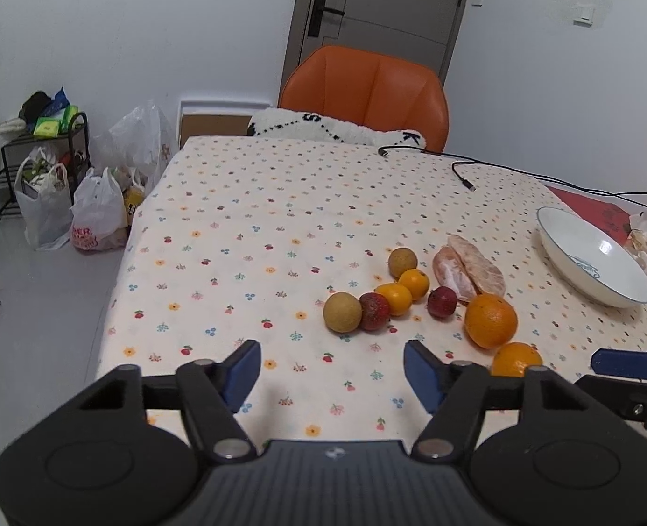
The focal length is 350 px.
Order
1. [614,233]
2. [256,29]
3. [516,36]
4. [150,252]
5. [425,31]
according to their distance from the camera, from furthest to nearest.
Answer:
[425,31]
[256,29]
[516,36]
[614,233]
[150,252]

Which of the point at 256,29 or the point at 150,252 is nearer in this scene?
the point at 150,252

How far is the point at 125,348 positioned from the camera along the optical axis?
189mm

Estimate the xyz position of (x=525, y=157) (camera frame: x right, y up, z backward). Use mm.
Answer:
(824, 436, -1203)

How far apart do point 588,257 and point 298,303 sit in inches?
17.13

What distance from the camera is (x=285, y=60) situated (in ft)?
4.804

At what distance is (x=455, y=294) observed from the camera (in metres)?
0.256

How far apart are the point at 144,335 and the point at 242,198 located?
0.196 m

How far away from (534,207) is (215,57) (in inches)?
59.56

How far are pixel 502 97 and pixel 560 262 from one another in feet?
4.325

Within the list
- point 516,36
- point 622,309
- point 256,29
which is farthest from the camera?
point 256,29

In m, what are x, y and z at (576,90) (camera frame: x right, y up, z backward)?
(0.914, 0.631, -0.897)

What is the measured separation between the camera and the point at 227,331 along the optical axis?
8.58 inches

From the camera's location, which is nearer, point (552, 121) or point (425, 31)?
point (552, 121)

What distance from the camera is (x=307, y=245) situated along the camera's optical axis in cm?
30.9

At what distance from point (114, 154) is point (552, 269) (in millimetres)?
1610

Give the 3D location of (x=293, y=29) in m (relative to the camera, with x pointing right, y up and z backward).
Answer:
(-0.152, 1.103, -1.375)

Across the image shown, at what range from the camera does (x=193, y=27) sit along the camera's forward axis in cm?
126.4

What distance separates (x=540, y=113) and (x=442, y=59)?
30.23 inches

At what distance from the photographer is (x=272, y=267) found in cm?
27.8

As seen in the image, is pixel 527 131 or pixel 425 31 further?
pixel 425 31

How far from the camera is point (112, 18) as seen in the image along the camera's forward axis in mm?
1098

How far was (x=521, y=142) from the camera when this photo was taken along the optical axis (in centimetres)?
121.3
